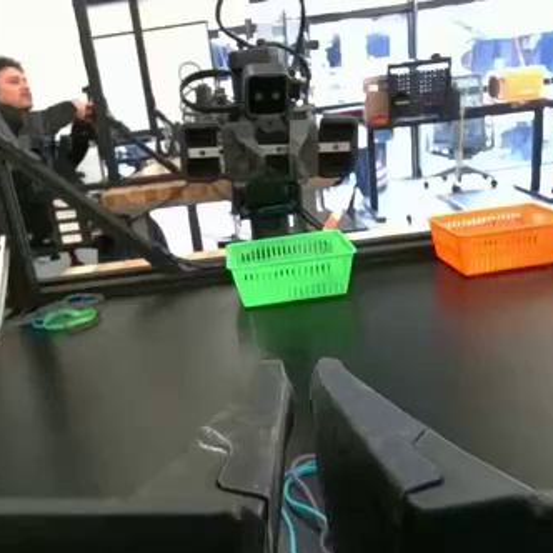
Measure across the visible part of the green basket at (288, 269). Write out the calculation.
Actual span ≈ 14.0 cm
Edges: (234, 276), (352, 260)
Span in the image = sqrt((352 - 234)^2 + (276 - 260)^2) = 119 px
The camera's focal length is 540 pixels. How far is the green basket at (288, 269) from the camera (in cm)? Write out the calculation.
Distance from the camera = focal length * actual span / span in the image = 540 * 14.0 / 119 = 63.5 cm
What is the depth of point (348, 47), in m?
3.236
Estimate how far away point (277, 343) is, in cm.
52.6
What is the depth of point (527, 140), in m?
3.296
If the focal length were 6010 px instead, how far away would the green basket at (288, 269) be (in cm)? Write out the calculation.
Distance from the camera = focal length * actual span / span in the image = 6010 * 14.0 / 119 = 707.1 cm
